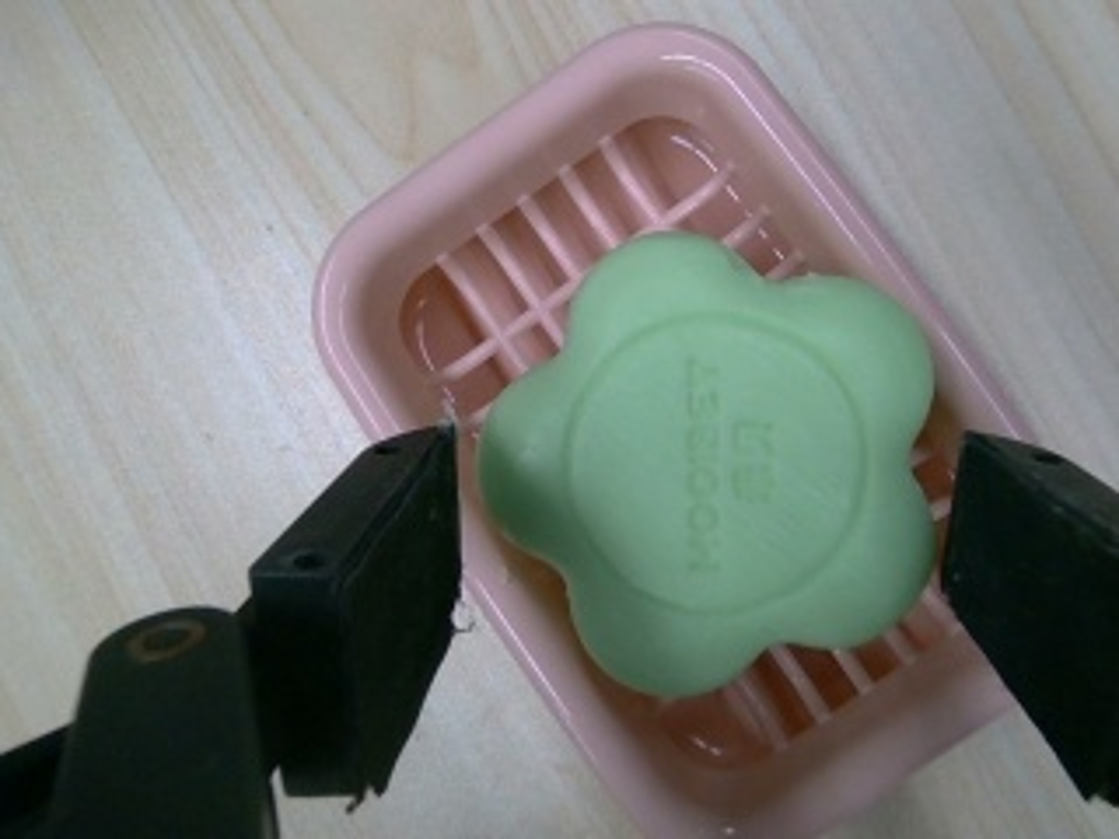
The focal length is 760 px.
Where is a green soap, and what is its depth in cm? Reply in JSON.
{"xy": [697, 477], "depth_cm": 9.8}
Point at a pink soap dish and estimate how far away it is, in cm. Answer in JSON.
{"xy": [659, 141], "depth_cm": 13.0}
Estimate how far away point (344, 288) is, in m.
0.123
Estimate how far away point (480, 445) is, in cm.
10.6
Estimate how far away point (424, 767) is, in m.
0.153
